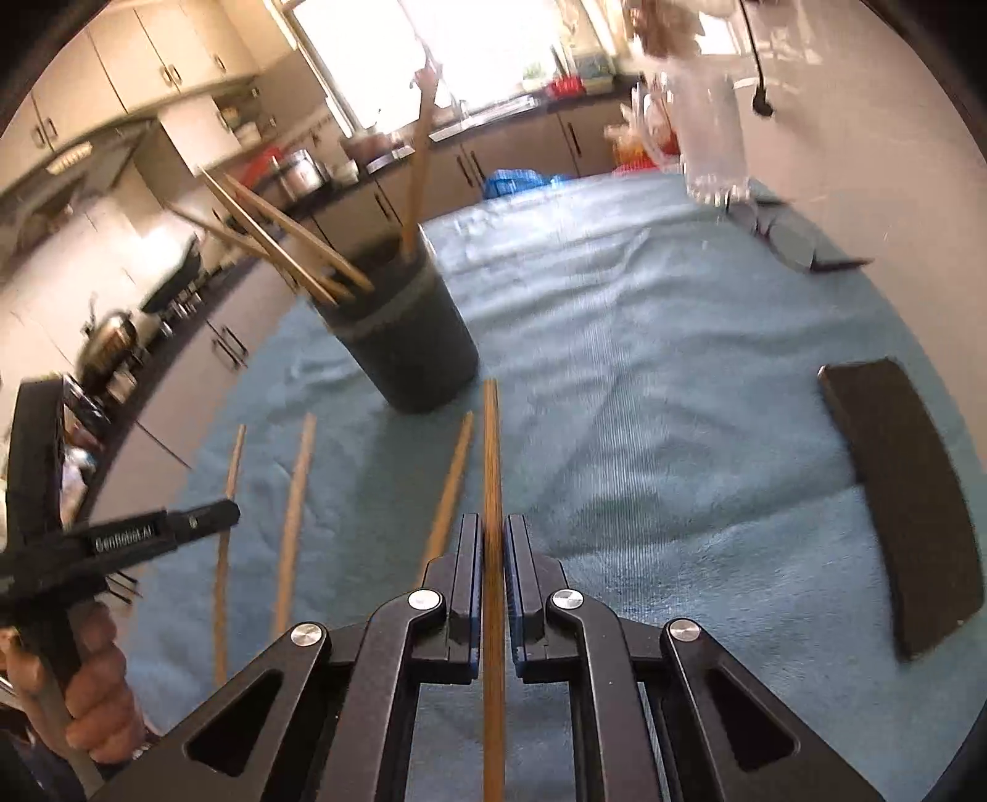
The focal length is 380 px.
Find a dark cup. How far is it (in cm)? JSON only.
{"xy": [406, 332], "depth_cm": 20.6}
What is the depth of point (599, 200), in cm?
38.3
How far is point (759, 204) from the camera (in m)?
0.272
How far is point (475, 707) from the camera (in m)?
0.128
